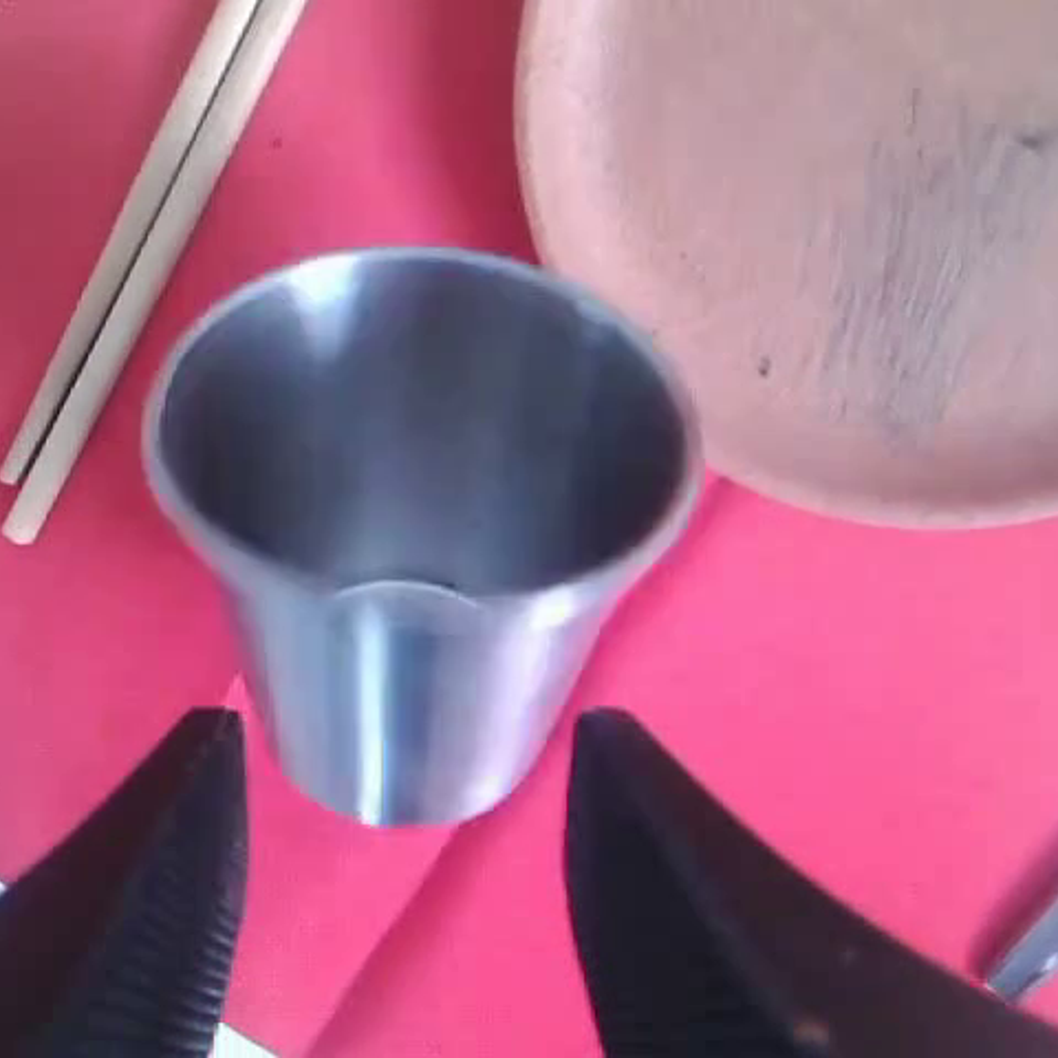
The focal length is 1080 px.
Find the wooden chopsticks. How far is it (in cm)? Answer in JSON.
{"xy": [144, 265], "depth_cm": 21.7}
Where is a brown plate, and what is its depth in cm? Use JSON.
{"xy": [847, 245], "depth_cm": 19.7}
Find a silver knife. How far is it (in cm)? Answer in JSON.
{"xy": [1050, 937], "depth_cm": 22.7}
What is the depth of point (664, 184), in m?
0.197
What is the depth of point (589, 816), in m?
0.107
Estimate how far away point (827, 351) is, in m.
0.201
